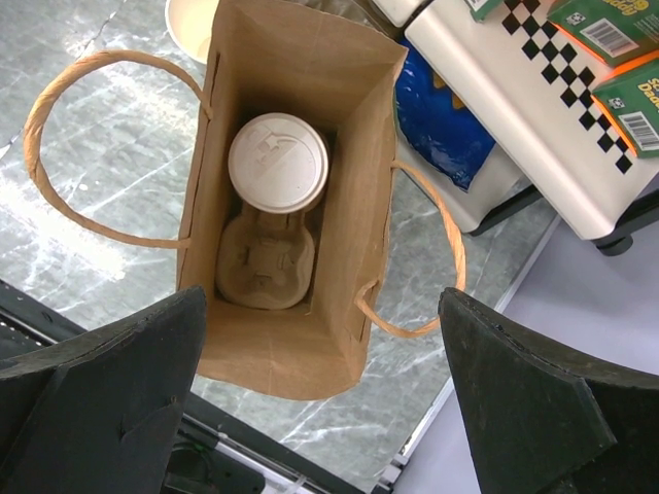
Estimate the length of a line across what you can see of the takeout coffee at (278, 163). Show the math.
Actual size ≈ 8.8 cm
Endpoints: (278, 113), (278, 213)
Size in pixels = 213 − 113 = 100 px
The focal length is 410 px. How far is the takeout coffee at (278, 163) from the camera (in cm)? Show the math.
Distance from the camera = focal length × actual size ÷ size in pixels = 410 × 8.8 ÷ 100 = 36.1 cm
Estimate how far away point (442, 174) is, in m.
0.511
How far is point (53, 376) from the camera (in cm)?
7.0
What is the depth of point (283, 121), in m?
0.353
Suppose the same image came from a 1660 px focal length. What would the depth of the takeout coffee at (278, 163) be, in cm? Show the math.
Distance from the camera = focal length × actual size ÷ size in pixels = 1660 × 8.8 ÷ 100 = 146.1 cm
